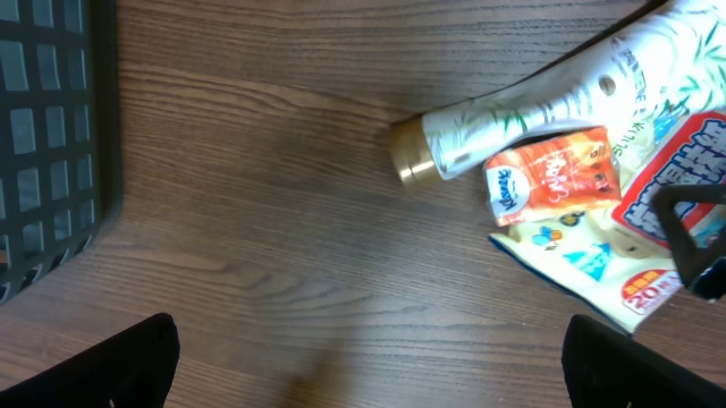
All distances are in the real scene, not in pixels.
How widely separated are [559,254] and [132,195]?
1.156 feet

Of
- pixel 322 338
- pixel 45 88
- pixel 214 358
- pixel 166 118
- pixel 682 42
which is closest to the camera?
pixel 682 42

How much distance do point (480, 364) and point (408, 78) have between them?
25.5 cm

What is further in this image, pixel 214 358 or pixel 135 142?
pixel 214 358

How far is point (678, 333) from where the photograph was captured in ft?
0.970

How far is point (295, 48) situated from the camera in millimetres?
272

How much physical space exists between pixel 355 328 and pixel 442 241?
0.116m

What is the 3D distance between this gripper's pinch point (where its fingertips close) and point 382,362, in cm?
27.5

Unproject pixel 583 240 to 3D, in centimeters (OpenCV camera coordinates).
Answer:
(14.5, 2.4, 24.2)

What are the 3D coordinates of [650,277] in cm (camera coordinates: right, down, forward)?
(18.6, 4.7, 23.7)

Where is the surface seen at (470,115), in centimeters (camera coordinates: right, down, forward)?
(6.6, -5.6, 22.9)

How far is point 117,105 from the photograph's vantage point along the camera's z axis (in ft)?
0.992

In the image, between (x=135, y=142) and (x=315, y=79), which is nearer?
(x=315, y=79)

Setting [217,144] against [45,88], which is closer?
[45,88]

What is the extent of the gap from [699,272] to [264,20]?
12.02 inches

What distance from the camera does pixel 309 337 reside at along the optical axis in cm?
34.8

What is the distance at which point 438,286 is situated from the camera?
313 millimetres

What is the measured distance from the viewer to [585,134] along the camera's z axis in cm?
22.6

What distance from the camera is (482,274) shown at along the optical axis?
30.5 centimetres

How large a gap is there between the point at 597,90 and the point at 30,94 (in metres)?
0.325

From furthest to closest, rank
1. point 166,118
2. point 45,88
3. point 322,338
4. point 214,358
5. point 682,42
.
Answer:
point 214,358
point 322,338
point 166,118
point 45,88
point 682,42

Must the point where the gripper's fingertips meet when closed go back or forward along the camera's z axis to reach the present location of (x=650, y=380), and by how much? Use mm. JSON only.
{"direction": "back", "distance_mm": 29}

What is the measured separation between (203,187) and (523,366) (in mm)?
322

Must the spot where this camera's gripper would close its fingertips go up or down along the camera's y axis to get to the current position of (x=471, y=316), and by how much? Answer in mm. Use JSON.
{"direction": "down", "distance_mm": 63}

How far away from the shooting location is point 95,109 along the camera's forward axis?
26.9 cm

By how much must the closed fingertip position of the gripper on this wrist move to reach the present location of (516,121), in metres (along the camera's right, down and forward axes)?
(0.089, -0.082, 0.118)

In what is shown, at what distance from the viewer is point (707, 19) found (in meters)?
0.199
